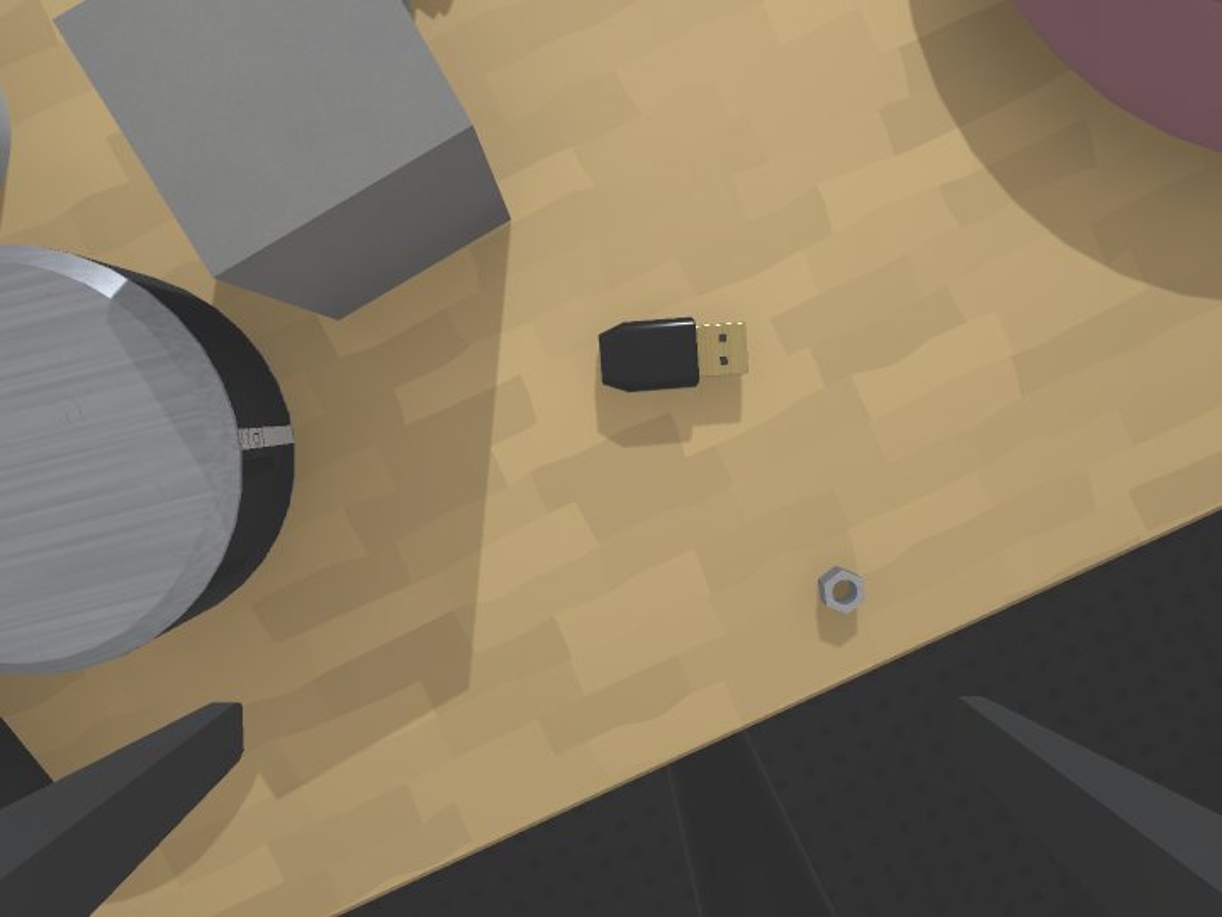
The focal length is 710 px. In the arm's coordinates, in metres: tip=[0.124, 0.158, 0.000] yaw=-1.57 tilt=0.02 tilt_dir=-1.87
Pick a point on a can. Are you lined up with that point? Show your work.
Can: at (126, 459)
Spot straight below the gripper: (595, 601)
Error right in the image ≈ -0.090 m
Error up in the image ≈ 0.039 m
Image right, in the arm's axes = (cos(yaw), sin(yaw)) = (cos(-1.57), sin(-1.57)) = (0.001, -1.000)
Image up, in the arm's axes = (-sin(yaw), cos(yaw)) = (1.000, 0.001)
Move = error right × image right + error up × image up = -0.090 × (0.001, -1.000) + 0.039 × (1.000, 0.001) = (0.039, 0.090) m
Goal = tip + move = (0.124, 0.158) + (0.039, 0.090) = (0.163, 0.248) m
Length of the move = √(0.039² + 0.090²) = 0.098 m
Lined up (within 0.02 m)? 0.098 ≥ 0.02, so no
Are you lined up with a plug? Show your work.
Plug: at (671, 354)
Spot straight below the gripper: (595, 601)
Error right in the image ≈ 0.017 m
Error up in the image ≈ 0.061 m
Image right, in the arm's axes = (cos(yaw), sin(yaw)) = (cos(-1.57), sin(-1.57)) = (0.001, -1.000)
Image up, in the arm's axes = (-sin(yaw), cos(yaw)) = (1.000, 0.001)
Move = error right × image right + error up × image up = 0.017 × (0.001, -1.000) + 0.061 × (1.000, 0.001) = (0.061, -0.017) m
Goal = tip + move = (0.124, 0.158) + (0.061, -0.017) = (0.185, 0.141) m
Length of the move = √(0.061² + (-0.017)²) = 0.063 m
Lined up (within 0.02 m)? 0.063 ≥ 0.02, so no
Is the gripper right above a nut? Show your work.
Nut: at (849, 598)
Spot straight below the gripper: (595, 601)
Error right in the image ≈ 0.063 m
Error up in the image ≈ 0.001 m
Image right, in the arm's axes = (cos(yaw), sin(yaw)) = (cos(-1.57), sin(-1.57)) = (0.001, -1.000)
Image up, in the arm's axes = (-sin(yaw), cos(yaw)) = (1.000, 0.001)
Move = error right × image right + error up × image up = 0.063 × (0.001, -1.000) + 0.001 × (1.000, 0.001) = (0.001, -0.063) m
Goal = tip + move = (0.124, 0.158) + (0.001, -0.063) = (0.125, 0.095) m
Length of the move = √(0.001² + (-0.063)²) = 0.063 m
Lined up (within 0.02 m)? 0.063 ≥ 0.02, so no
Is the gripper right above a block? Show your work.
Block: at (294, 138)
Spot straight below the gripper: (595, 601)
Error right in the image ≈ -0.048 m
Error up in the image ≈ 0.091 m
Image right, in the arm's axes = (cos(yaw), sin(yaw)) = (cos(-1.57), sin(-1.57)) = (0.001, -1.000)
Image up, in the arm's axes = (-sin(yaw), cos(yaw)) = (1.000, 0.001)
Move = error right × image right + error up × image up = -0.048 × (0.001, -1.000) + 0.091 × (1.000, 0.001) = (0.091, 0.048) m
Goal = tip + move = (0.124, 0.158) + (0.091, 0.048) = (0.215, 0.206) m
Length of the move = √(0.091² + 0.048²) = 0.103 m
Lined up (within 0.02 m)? 0.103 ≥ 0.02, so no
